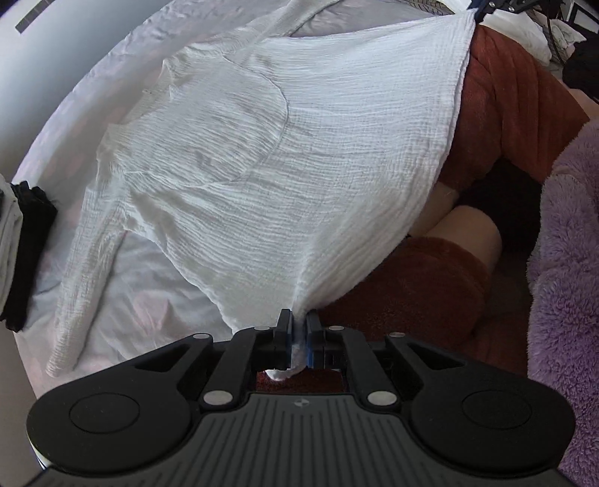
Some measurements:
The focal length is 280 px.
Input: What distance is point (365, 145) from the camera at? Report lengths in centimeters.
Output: 33.1 cm
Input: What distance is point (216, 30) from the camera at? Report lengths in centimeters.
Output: 54.7 cm
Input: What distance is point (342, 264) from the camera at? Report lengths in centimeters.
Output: 15.2 cm
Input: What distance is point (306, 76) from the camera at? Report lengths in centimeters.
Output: 40.2 cm
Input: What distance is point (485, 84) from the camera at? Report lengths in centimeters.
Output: 22.1 cm
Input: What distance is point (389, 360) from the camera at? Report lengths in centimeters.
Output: 8.7 cm
